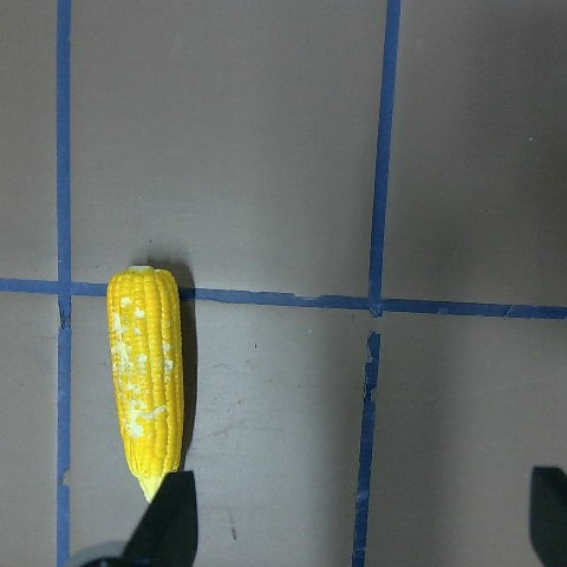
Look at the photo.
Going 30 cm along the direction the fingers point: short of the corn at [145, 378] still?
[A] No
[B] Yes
A
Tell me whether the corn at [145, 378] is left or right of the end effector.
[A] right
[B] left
B
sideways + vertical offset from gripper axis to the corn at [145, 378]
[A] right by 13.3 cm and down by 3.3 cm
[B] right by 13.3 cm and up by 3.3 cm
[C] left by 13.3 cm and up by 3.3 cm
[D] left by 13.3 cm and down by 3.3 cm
D
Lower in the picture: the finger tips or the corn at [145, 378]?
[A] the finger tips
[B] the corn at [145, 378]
A
